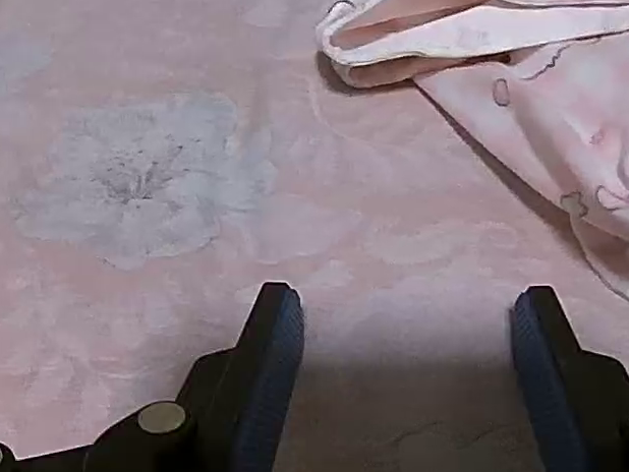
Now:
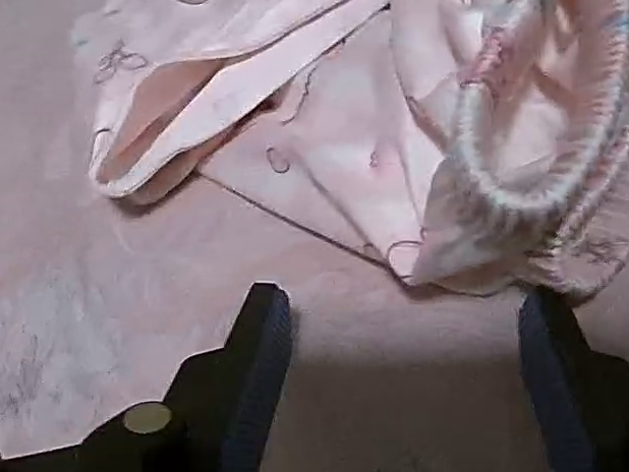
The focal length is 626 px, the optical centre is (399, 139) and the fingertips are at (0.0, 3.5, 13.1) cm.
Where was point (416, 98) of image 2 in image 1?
out of view
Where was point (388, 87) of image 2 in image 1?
[628, 90]
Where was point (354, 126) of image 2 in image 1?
[585, 107]
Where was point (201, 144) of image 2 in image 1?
[434, 58]
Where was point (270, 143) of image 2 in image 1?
[501, 77]
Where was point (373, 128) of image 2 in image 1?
[602, 115]
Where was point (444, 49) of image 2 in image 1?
out of view
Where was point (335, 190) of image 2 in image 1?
[556, 137]
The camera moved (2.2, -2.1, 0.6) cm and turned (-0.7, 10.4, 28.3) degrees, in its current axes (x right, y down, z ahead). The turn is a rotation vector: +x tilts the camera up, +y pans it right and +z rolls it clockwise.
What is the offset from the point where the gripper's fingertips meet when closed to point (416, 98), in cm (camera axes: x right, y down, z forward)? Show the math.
Same point in image 1: out of view, so can't triangulate
Depth by eye ≈ 15.5 cm
Right of the camera = (x - centre x) × depth / focal length = (416 - 399) × 15.5 / 626 = 0.4 cm
Down from the camera = (y - centre y) × depth / focal length = (98 - 139) × 15.5 / 626 = -1.0 cm
Offset = (right, down, depth) - fingertips = (0.4, -1.0, 15.5) - (0.0, 3.5, 13.1) = (0.4, -4.5, 2.4) cm
Between the fingers? no
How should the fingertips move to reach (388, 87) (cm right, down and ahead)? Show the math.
Same point in image 1: (628, 90)
Lens distortion: too large to triangulate
Depth by eye ≈ 16.4 cm
Right of the camera = (x - centre x) × depth / focal length = (388 - 399) × 16.4 / 626 = -0.3 cm
Down from the camera = (y - centre y) × depth / focal length = (87 - 139) × 16.4 / 626 = -1.4 cm
Offset = (right, down, depth) - fingertips = (-0.3, -1.4, 16.4) - (0.0, 3.5, 13.1) = (-0.3, -4.9, 3.3) cm
Between the fingers? no
